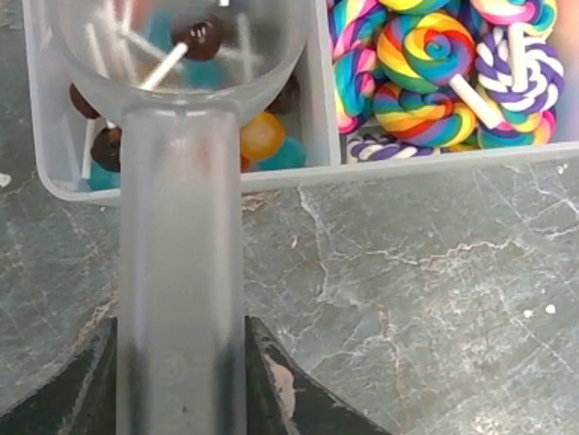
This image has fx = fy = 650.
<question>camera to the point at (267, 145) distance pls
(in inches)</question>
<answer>7.5 in.</answer>
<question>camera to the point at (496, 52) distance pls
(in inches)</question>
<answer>7.5 in.</answer>
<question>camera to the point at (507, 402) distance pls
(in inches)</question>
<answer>8.7 in.</answer>
